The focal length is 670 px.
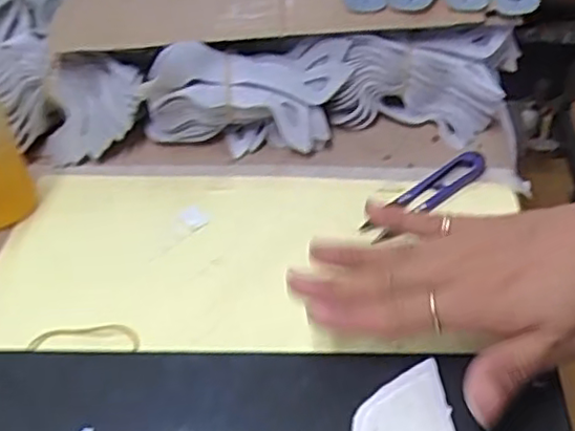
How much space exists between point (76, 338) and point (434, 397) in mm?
193

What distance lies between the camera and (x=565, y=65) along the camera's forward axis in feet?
3.631

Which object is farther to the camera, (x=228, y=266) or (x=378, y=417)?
(x=228, y=266)

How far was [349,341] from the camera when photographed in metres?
0.325

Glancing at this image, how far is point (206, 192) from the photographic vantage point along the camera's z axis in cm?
44.5

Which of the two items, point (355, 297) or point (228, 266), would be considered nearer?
point (355, 297)

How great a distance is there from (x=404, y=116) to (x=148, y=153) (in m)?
0.184

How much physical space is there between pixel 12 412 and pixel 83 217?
148 millimetres

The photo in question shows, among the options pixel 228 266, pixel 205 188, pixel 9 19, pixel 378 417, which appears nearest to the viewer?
pixel 378 417

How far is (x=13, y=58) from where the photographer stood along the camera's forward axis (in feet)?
1.550

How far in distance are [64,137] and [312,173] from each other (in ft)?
0.554

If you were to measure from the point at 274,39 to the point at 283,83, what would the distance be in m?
0.032

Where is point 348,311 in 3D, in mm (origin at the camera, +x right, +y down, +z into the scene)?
(29, 46, 318)

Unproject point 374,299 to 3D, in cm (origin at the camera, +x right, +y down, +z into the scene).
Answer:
(4.1, 4.0, 31.9)

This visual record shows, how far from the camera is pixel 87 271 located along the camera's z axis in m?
0.399

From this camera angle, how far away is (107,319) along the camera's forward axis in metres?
0.377

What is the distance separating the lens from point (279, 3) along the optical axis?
47.8 centimetres

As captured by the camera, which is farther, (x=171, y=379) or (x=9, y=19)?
(x=9, y=19)

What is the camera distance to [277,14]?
18.39 inches

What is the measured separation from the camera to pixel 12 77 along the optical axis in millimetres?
469

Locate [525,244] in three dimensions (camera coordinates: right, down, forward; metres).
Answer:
(0.108, 0.013, 0.301)

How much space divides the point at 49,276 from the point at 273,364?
153 mm

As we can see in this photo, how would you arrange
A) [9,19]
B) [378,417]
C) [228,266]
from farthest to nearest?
1. [9,19]
2. [228,266]
3. [378,417]
